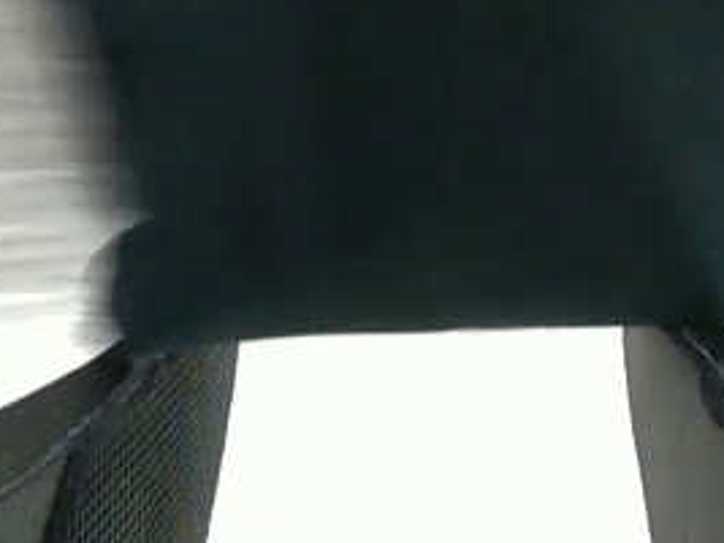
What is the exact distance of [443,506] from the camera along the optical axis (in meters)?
0.20

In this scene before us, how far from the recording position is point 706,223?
0.499 ft

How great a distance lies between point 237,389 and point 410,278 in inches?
1.45

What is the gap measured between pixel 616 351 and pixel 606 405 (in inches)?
0.58

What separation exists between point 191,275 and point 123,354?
29 millimetres

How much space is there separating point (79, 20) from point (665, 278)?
0.09 m

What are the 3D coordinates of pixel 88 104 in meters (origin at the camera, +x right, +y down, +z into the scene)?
(-0.032, -0.020, 0.125)

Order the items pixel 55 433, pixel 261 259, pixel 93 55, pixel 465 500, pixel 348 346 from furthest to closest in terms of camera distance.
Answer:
pixel 465 500 → pixel 348 346 → pixel 261 259 → pixel 93 55 → pixel 55 433

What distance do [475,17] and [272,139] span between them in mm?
29

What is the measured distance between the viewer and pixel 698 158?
143 millimetres

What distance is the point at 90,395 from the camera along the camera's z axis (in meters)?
0.10

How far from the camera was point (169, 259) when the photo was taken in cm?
14.1

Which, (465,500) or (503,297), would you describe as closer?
(503,297)

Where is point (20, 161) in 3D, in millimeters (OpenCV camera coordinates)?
(-40, -13, 130)

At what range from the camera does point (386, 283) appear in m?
0.15

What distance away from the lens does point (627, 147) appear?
0.14 meters

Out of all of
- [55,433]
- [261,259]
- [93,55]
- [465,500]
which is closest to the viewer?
[55,433]

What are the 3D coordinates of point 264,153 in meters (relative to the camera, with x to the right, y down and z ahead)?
(-0.012, -0.015, 0.131)

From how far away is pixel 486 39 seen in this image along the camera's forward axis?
0.12 metres

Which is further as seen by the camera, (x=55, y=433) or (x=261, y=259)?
(x=261, y=259)

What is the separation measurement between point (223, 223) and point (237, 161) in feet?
0.03

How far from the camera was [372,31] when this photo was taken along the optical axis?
12.1 cm

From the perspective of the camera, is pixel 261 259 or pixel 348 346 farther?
pixel 348 346
